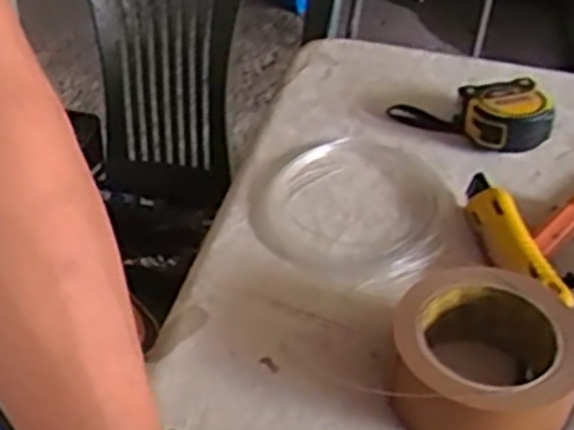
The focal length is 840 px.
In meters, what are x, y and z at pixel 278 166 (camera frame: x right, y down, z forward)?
(-0.007, -0.040, 0.700)

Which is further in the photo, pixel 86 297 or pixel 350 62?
pixel 350 62

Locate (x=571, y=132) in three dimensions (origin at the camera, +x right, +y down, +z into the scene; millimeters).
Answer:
(244, -71, 746)

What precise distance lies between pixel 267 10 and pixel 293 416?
2.32 m

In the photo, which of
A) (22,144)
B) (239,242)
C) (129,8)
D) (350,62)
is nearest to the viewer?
(22,144)

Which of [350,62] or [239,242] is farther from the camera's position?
[350,62]

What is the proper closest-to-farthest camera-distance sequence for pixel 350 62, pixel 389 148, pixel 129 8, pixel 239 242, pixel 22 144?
pixel 22 144, pixel 239 242, pixel 389 148, pixel 350 62, pixel 129 8

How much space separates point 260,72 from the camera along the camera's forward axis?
2377 mm

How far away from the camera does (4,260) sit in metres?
0.30

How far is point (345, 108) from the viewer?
764mm

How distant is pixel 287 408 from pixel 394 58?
430 mm

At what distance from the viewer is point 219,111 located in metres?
1.22

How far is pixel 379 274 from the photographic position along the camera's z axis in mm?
590

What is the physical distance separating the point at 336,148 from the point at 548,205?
172 millimetres

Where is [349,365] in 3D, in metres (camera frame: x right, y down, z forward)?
(0.039, 0.095, 0.529)

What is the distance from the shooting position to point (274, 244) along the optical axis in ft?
2.03

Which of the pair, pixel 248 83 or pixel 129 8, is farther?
pixel 248 83

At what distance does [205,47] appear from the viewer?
116.9 centimetres

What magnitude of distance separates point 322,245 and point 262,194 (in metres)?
0.08

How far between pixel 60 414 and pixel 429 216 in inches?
15.72

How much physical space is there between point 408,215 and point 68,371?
393mm

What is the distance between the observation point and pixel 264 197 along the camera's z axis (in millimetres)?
664

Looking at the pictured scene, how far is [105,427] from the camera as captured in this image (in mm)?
301
